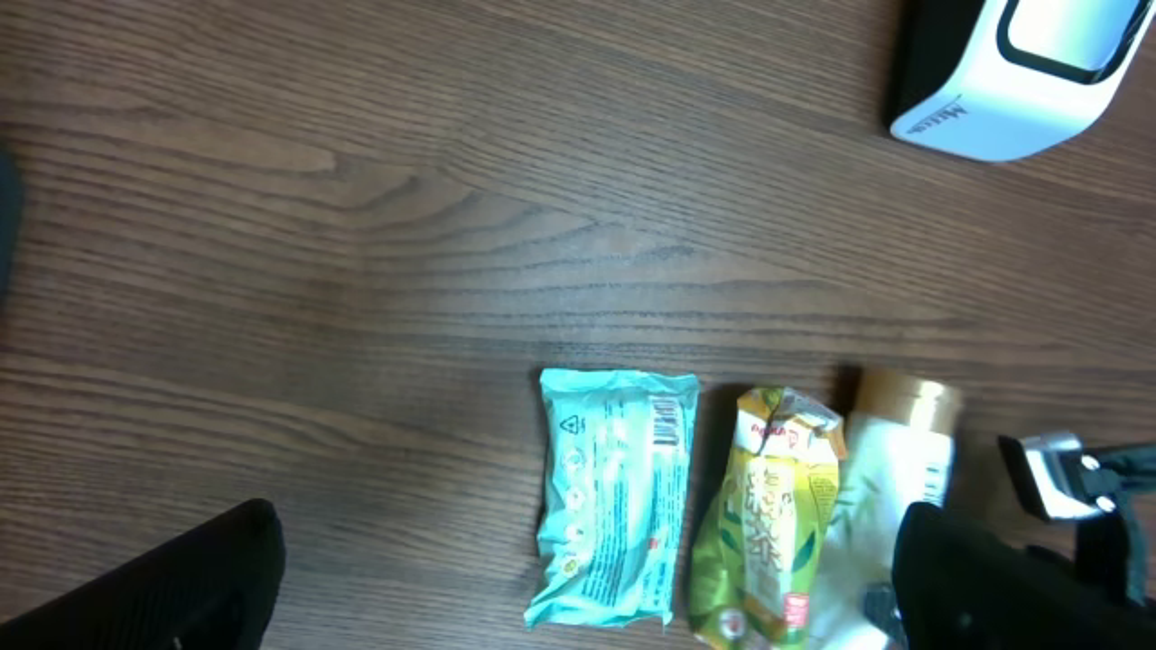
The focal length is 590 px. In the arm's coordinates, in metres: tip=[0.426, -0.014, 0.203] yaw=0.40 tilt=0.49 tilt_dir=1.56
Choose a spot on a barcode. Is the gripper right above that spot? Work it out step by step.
Barcode: at (663, 407)
Spot straight below the gripper: (495, 387)
Gap right in the image: about 0.082 m
Gap up in the image: about -0.009 m
Image right, in the arm's axes = (cos(yaw), sin(yaw)) = (cos(0.40), sin(0.40)) = (0.921, 0.389)
Image up, in the arm's axes = (-sin(yaw), cos(yaw)) = (-0.389, 0.921)
Move = gap right * image right + gap up * image up = 0.082 * (0.921, 0.389) + (-0.009) * (-0.389, 0.921) = (0.079, 0.024) m
New position = tip + move = (0.426, -0.014) + (0.079, 0.024) = (0.505, 0.010) m
Distance to move = sqrt(0.079^2 + 0.024^2) = 0.083 m
Lined up (within 0.02 m)? 0.083 >= 0.02, so no
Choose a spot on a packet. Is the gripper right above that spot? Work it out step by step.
Packet: at (620, 412)
Spot straight below the gripper: (495, 387)
Gap right in the image: about 0.059 m
Gap up in the image: about -0.011 m
Image right, in the arm's axes = (cos(yaw), sin(yaw)) = (cos(0.40), sin(0.40)) = (0.921, 0.389)
Image up, in the arm's axes = (-sin(yaw), cos(yaw)) = (-0.389, 0.921)
Move = gap right * image right + gap up * image up = 0.059 * (0.921, 0.389) + (-0.011) * (-0.389, 0.921) = (0.059, 0.013) m
New position = tip + move = (0.426, -0.014) + (0.059, 0.013) = (0.485, -0.001) m
Distance to move = sqrt(0.059^2 + 0.013^2) = 0.060 m
Lined up (within 0.02 m)? 0.060 >= 0.02, so no
